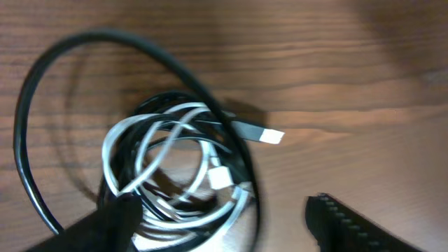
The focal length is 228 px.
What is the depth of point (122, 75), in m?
0.16
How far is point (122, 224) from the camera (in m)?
0.09
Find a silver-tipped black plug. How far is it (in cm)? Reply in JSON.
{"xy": [268, 136], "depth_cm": 19.0}
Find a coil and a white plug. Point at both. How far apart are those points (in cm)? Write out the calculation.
Coil: at (175, 161), depth ≈ 17.5 cm
White plug: at (218, 179), depth ≈ 16.2 cm
Offset across the image ≈ 3.5 cm
Depth offset = 17.5 - 16.2 = 1.3 cm
Straight-line distance = √(offset across the image² + depth offset²) = √(3.5² + 1.3²) = 3.7 cm
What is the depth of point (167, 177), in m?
0.17
